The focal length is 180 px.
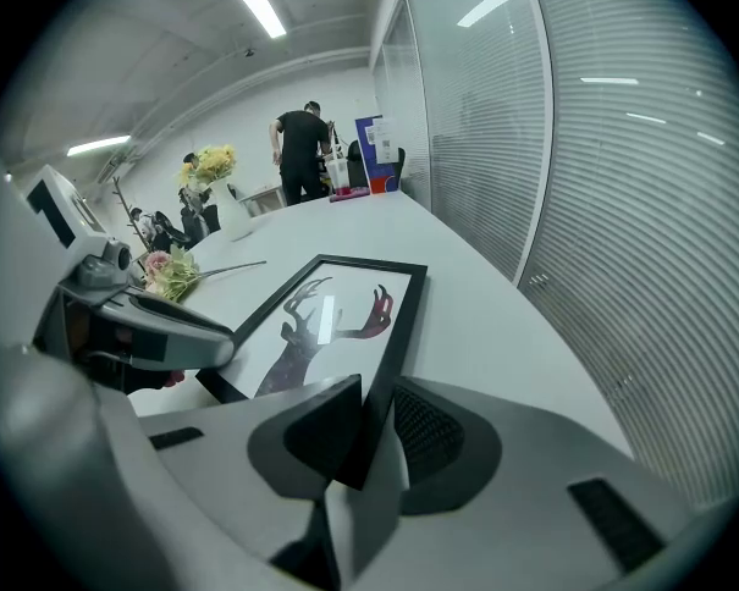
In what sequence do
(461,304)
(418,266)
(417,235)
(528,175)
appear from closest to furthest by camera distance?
(461,304), (418,266), (417,235), (528,175)

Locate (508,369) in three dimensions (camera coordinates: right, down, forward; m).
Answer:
(0.106, 0.058, 0.116)

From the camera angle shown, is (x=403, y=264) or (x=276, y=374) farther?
(x=403, y=264)

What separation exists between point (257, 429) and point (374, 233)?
35.1 centimetres

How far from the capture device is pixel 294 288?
0.205 metres

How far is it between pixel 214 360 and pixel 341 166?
0.776 meters

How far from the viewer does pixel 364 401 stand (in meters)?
0.116

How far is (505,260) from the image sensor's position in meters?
0.802

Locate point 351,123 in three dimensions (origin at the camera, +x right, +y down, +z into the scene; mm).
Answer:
(-401, -3416, 2867)

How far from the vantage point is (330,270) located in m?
0.225

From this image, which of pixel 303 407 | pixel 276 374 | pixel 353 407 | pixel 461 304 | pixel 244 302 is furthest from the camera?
pixel 244 302

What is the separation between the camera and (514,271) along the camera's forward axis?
29.16 inches

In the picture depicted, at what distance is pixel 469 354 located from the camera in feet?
0.439

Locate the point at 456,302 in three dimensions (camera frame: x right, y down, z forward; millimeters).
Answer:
(90, 7, 180)

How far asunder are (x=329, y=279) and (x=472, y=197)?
1.138 metres

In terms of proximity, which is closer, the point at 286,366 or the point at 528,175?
the point at 286,366

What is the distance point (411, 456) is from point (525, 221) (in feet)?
2.930

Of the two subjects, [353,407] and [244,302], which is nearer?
[353,407]

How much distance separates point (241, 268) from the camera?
1.143 ft

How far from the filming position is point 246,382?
13.1 centimetres

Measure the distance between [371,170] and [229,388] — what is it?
2.460 ft

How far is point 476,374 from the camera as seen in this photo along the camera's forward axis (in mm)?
120

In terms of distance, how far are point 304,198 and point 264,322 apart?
229.2 cm
